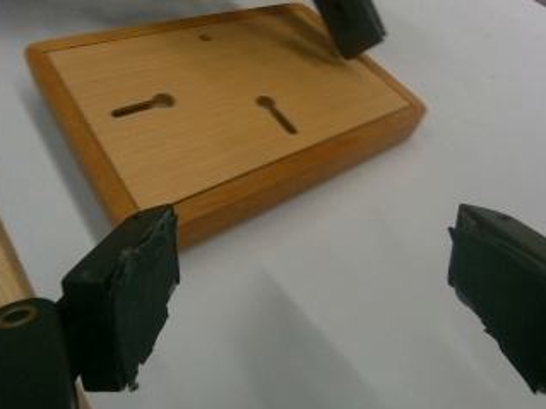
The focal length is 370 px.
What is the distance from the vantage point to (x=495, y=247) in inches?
2.97

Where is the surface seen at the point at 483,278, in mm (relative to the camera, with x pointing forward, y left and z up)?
(79, -46, -16)

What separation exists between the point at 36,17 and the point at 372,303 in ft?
0.813

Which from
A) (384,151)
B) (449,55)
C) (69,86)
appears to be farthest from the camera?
(449,55)

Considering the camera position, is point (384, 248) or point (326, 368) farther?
point (384, 248)

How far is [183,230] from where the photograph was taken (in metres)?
0.141

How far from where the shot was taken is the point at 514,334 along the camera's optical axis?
7.2 cm

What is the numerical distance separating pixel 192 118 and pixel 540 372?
0.491 ft

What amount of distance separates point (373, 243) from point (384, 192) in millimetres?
33

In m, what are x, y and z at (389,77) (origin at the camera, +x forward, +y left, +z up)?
(0.214, -0.068, 0.074)

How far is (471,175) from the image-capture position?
0.210 meters

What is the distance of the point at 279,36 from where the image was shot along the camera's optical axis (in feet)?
0.716

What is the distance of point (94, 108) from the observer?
0.161 metres

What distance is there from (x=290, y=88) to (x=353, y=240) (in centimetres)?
8.5

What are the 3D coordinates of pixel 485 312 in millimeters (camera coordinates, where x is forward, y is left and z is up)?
(79, -46, -23)

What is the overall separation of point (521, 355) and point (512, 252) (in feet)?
0.065

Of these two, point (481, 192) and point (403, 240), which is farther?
point (481, 192)

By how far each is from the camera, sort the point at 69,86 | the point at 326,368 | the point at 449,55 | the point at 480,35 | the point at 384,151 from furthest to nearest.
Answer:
the point at 480,35 → the point at 449,55 → the point at 384,151 → the point at 69,86 → the point at 326,368

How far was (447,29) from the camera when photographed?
0.310 m

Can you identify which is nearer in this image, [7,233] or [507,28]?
[7,233]

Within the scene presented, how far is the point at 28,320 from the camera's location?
0.204ft

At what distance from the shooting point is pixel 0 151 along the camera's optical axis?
168 mm

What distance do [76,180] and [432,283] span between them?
16.5 centimetres
